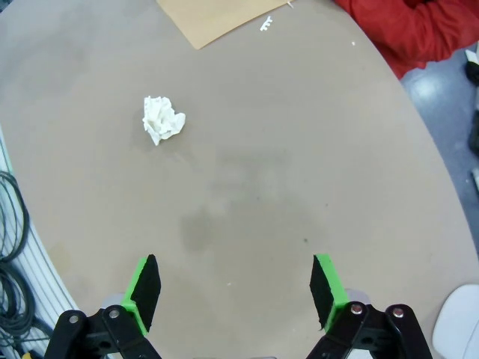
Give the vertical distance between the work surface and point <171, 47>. ~0.0 cm.
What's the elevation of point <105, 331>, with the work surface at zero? ~25.6 cm.
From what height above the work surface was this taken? ~33.9 cm.
